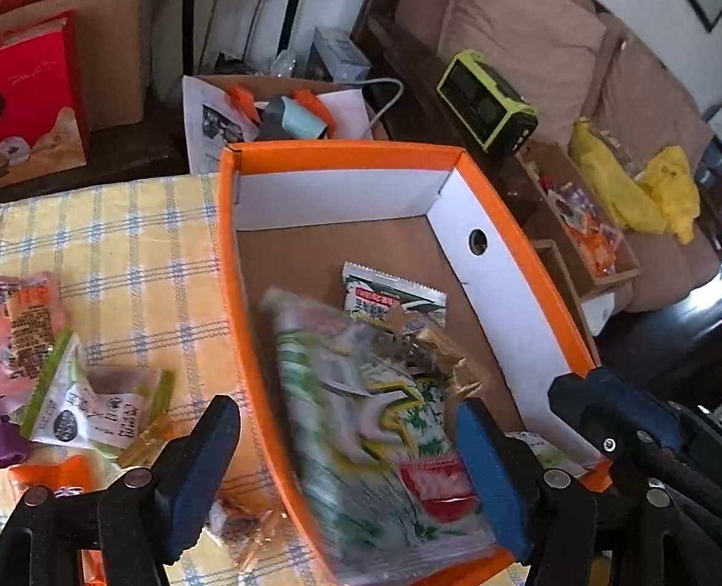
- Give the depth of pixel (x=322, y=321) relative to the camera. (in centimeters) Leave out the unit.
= 20.0
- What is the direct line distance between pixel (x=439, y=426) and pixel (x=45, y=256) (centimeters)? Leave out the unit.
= 28.0
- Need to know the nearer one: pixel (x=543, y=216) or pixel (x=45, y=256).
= pixel (x=45, y=256)
